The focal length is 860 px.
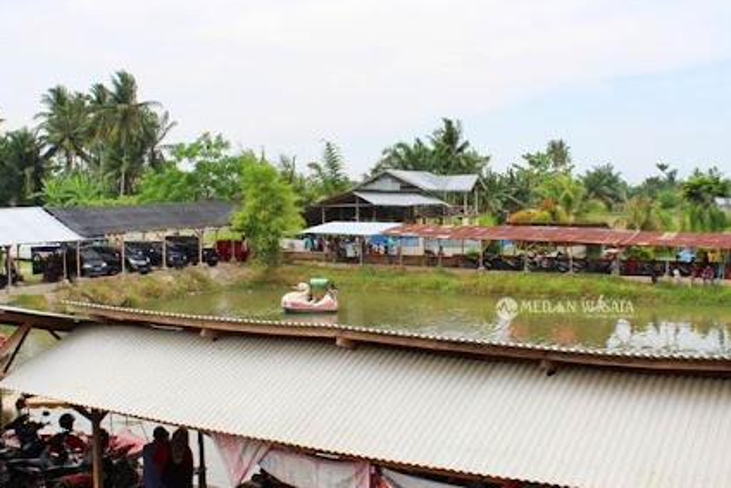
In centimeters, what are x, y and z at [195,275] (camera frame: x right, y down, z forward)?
(-655, 120, 3335)

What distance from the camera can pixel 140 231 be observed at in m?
32.4

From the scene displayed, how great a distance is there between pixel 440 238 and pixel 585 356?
27.9 meters

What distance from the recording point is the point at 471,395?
6785mm

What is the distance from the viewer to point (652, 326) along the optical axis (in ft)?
85.2

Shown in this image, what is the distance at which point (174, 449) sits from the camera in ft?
29.2

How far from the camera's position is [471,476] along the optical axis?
610cm

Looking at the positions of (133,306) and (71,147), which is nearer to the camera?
(133,306)

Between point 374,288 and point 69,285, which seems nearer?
point 69,285

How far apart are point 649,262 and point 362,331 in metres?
25.5

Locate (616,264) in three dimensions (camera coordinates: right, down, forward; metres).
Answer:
(9.16, 0.76, 31.32)

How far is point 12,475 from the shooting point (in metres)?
9.92

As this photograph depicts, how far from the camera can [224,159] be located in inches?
1936

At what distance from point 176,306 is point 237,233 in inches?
319

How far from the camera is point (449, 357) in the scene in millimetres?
7359

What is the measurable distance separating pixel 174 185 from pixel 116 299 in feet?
63.0

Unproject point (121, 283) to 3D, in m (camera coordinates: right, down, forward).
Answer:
(-8.33, 1.36, 29.57)

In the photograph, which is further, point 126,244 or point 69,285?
point 126,244

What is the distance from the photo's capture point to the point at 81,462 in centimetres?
1006

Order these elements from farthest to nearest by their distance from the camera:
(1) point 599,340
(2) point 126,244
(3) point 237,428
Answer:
(2) point 126,244
(1) point 599,340
(3) point 237,428

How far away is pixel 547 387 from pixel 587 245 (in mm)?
29254

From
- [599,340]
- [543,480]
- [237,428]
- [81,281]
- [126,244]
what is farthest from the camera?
[126,244]

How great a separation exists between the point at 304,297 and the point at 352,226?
31.1 feet
